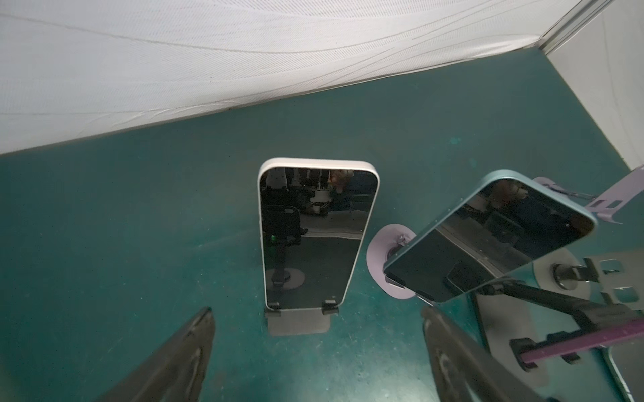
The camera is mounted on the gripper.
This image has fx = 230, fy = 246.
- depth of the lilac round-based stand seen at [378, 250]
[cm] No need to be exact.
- 29 cm
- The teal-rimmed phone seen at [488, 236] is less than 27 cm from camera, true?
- yes
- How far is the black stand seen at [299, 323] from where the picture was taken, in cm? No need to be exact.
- 25 cm
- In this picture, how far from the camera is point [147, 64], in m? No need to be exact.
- 0.24 m
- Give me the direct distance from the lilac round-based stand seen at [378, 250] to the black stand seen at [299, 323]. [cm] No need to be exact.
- 13 cm
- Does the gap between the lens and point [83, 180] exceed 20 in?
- no
